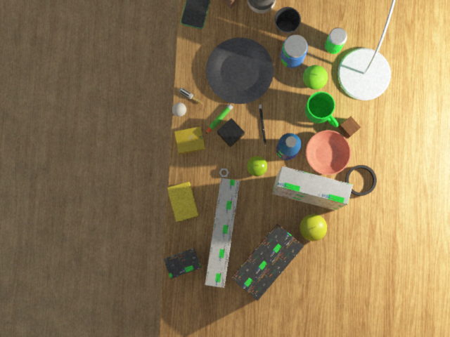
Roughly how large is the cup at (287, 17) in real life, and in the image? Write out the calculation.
Real size ≈ 8.8 cm
Edges: (287, 7), (287, 36)
Size in the image = 36 - 7 = 29 px
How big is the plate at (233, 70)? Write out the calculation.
Real size ≈ 20.3 cm
Edges: (206, 70), (273, 70)
Size in the image = 273 - 206 = 67 px
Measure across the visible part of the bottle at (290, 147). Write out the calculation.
Real size ≈ 6.1 cm
Edges: (279, 140), (297, 152)
Size in the image = √((297 - 279)² + (152 - 140)²) = 22 px
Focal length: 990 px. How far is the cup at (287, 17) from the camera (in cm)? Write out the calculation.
Distance = focal length × real size / size in the image = 990 × 8.8 / 29 = 300.4 cm
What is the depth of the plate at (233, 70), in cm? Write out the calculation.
Distance = focal length × real size / size in the image = 990 × 20.3 / 67 = 300.0 cm
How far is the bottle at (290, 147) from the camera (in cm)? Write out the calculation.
Distance = focal length × real size / size in the image = 990 × 6.1 / 22 = 274.5 cm
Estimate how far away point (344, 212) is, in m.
2.974
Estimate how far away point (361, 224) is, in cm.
297.1
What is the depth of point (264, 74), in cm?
300.5
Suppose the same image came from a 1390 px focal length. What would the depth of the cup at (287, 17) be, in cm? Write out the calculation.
Distance = focal length × real size / size in the image = 1390 × 8.8 / 29 = 421.8 cm
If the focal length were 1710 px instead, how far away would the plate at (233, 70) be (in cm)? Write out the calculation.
Distance = focal length × real size / size in the image = 1710 × 20.3 / 67 = 518.1 cm
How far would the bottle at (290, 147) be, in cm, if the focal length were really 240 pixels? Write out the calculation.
Distance = focal length × real size / size in the image = 240 × 6.1 / 22 = 66.5 cm
